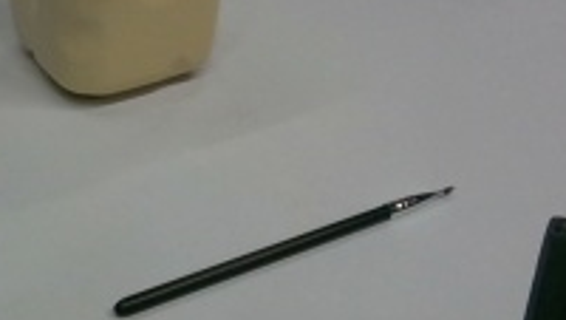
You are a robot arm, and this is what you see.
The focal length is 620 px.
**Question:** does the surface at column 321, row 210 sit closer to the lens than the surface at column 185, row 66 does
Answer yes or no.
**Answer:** Yes

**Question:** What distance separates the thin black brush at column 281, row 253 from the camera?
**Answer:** 8.8 in

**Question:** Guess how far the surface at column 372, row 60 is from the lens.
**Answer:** 13.9 in

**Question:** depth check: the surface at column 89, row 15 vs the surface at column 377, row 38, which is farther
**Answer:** The surface at column 377, row 38

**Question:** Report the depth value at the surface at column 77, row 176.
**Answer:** 9.4 in

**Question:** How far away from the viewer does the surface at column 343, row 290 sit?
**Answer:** 8.6 in

